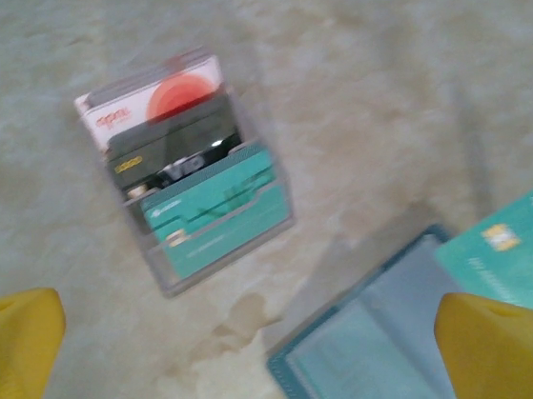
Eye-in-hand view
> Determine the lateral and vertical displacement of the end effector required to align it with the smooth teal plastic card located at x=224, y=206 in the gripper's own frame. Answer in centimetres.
1.6 to the left and 5.4 down
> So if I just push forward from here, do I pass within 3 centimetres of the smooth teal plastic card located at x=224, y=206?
no
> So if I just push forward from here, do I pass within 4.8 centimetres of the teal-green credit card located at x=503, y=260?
no
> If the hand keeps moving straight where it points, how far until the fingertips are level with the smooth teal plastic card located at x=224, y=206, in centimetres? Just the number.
14.0
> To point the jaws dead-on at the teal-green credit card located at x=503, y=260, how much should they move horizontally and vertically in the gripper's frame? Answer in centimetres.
11.0 to the right and 3.3 down
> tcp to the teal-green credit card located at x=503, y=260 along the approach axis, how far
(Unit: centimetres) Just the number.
6.0
